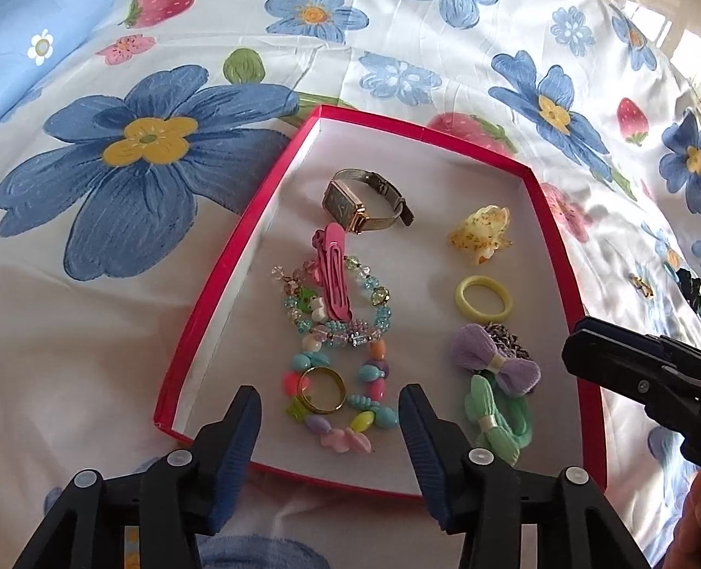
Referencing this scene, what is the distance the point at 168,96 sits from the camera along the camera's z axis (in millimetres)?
260

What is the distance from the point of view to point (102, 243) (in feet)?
0.547

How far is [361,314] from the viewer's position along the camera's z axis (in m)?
0.179

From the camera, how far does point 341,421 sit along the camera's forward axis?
0.467ft

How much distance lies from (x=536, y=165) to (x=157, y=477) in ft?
1.416

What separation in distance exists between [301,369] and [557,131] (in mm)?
564

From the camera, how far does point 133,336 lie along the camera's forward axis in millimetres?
140

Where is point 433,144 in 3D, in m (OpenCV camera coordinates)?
(0.078, -0.131, 0.294)

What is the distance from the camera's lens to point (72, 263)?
0.501ft

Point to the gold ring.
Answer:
(322, 389)

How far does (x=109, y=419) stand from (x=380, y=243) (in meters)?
0.183

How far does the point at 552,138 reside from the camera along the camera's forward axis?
1.411 ft

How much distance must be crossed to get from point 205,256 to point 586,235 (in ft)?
1.169

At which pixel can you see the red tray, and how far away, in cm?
(236, 238), 17.0 cm

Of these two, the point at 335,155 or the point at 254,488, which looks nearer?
the point at 254,488

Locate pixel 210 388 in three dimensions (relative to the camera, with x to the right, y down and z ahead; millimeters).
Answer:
(-64, 47, 140)

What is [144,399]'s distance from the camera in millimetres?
124

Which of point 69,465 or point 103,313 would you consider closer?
point 69,465

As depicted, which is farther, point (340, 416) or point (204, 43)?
point (204, 43)
